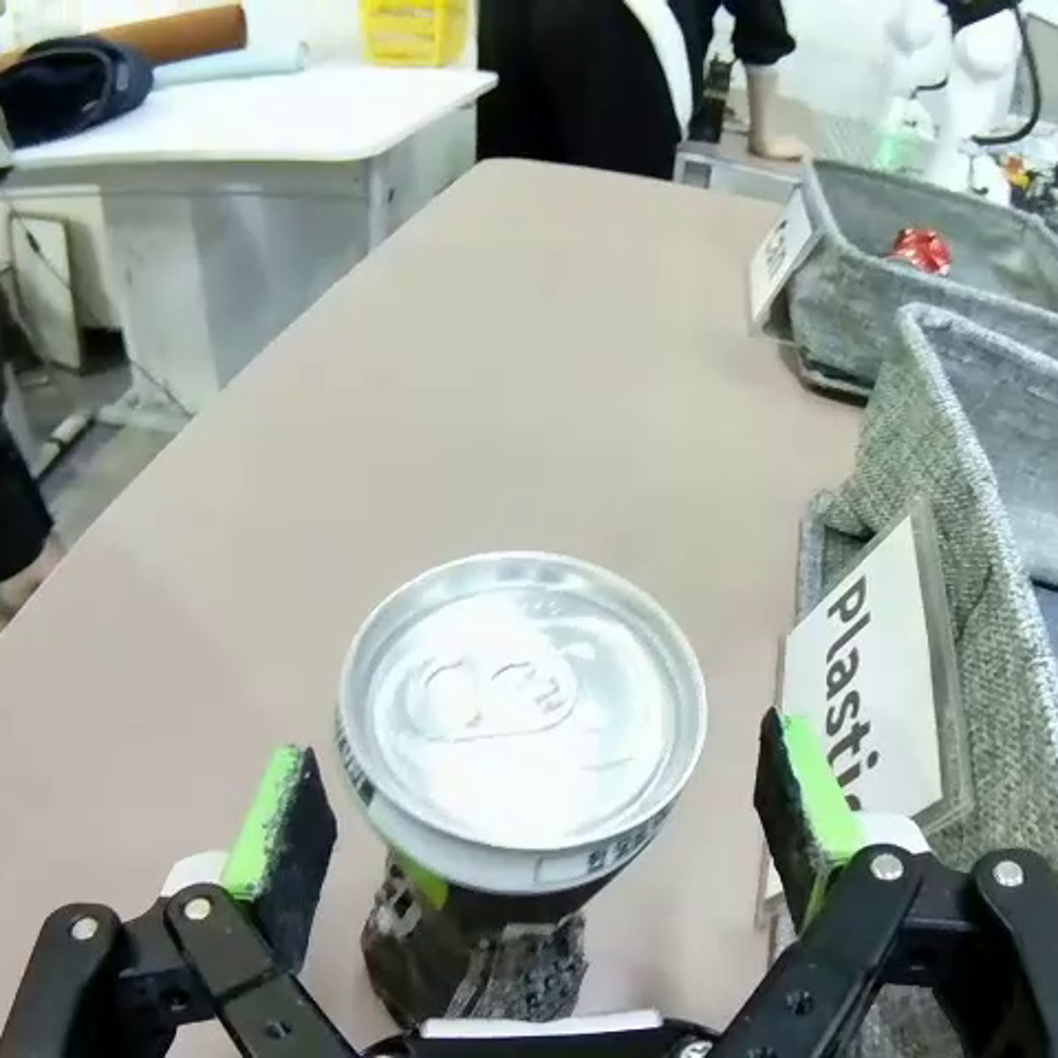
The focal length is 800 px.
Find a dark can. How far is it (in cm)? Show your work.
Location: (521, 708)
Opposite edges: (357, 791), (683, 781)
Apparent span = sqrt((683 - 357)^2 + (791 - 781)^2) = 326 px
Real span: about 4.4 cm
Distance = focal length * real span / apparent span = 800 * 4.4 / 326 = 10.8 cm
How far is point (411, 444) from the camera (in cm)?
37.4
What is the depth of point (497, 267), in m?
0.537
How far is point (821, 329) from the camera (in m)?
0.422
